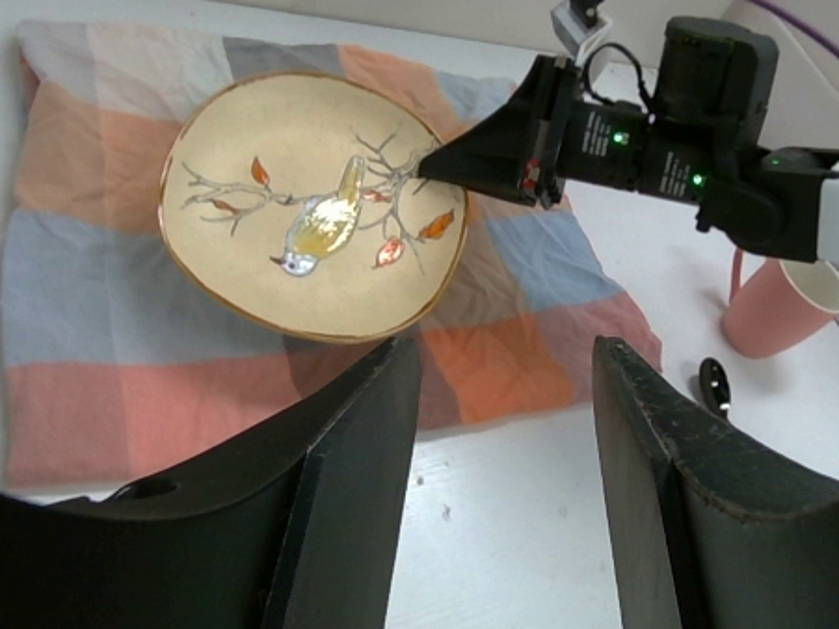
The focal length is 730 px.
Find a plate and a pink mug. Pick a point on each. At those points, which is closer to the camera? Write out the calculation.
Plate: at (298, 214), depth ≈ 48.6 cm
Pink mug: at (791, 298), depth ≈ 66.0 cm
Comparison: 48.6 < 66.0
Closer to the camera: plate
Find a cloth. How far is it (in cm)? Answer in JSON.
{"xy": [134, 371], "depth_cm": 42.6}
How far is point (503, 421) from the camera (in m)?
0.54
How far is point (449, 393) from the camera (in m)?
0.52
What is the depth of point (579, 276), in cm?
64.7
